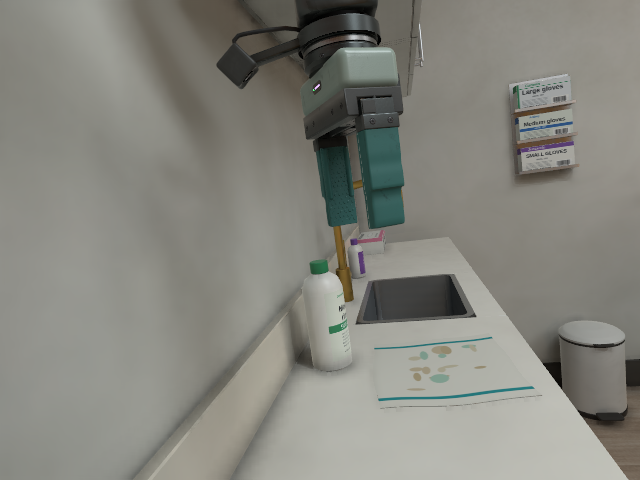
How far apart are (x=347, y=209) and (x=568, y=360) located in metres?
1.872

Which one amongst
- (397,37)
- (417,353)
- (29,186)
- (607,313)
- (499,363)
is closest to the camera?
(29,186)

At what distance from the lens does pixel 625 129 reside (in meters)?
1.786

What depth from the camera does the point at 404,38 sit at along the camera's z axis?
102.1 cm

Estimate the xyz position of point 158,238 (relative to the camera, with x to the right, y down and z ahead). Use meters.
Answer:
(-0.165, -0.002, 0.407)

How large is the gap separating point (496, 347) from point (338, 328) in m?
0.277

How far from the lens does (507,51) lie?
1.829 metres

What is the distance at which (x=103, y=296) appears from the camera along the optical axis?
0.327 meters

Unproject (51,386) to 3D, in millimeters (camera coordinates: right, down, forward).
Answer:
(-184, 100, 272)

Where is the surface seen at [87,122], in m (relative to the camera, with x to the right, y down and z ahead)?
(-0.193, -0.098, 0.330)

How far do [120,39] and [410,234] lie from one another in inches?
70.91

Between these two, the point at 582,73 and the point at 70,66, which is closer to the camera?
the point at 70,66

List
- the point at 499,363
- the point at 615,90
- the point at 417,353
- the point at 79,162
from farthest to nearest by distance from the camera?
the point at 615,90 → the point at 417,353 → the point at 499,363 → the point at 79,162

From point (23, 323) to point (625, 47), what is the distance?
2.306 metres

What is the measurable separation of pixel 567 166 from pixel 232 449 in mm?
1885

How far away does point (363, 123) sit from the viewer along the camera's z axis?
0.287 m

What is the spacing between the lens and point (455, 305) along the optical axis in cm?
112.2

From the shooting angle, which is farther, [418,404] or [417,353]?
[417,353]

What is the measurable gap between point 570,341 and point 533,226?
547mm

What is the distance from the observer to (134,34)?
40.4cm

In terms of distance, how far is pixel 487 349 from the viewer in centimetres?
68.8

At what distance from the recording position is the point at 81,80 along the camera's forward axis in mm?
329

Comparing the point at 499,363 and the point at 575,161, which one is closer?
the point at 499,363
